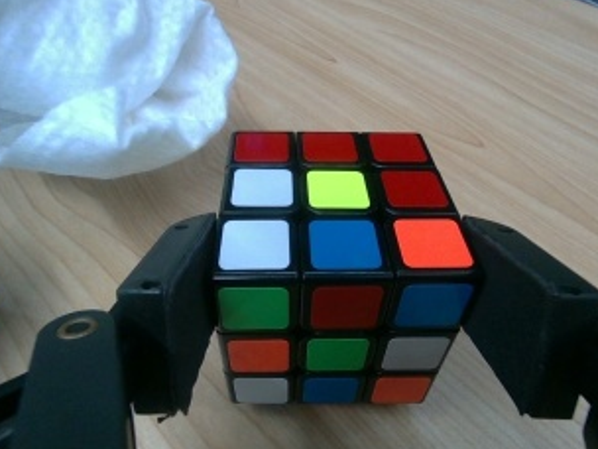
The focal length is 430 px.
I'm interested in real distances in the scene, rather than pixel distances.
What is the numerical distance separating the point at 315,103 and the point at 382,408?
149mm

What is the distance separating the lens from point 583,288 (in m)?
0.064

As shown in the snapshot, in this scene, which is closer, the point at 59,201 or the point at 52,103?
the point at 52,103

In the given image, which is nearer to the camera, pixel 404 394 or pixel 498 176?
pixel 404 394

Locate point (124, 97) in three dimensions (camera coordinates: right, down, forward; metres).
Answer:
(-0.048, -0.035, 0.118)

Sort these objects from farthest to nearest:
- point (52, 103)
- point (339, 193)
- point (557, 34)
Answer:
point (557, 34)
point (52, 103)
point (339, 193)

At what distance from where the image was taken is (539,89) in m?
0.230

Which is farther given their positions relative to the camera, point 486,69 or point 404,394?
point 486,69

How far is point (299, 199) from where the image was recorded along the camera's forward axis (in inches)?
3.51

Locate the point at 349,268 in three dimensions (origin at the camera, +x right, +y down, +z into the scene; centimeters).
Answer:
(0.9, 0.8, 7.6)

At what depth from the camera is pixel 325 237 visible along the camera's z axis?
81 millimetres

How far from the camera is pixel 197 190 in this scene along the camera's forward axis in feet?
0.586

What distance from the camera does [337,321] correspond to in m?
0.083

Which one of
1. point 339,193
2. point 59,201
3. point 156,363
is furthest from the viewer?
point 59,201

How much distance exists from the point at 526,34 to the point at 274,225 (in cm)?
26.5

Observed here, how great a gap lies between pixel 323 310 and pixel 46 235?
131mm

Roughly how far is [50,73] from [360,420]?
130mm

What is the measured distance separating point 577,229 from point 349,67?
0.140 metres

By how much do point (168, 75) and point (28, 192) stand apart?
9.2 centimetres

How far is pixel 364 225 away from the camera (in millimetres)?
84

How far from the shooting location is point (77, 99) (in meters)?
0.115

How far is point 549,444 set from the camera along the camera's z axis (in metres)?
0.121

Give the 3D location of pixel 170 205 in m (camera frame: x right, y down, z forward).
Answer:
(-0.052, -0.008, 0.172)
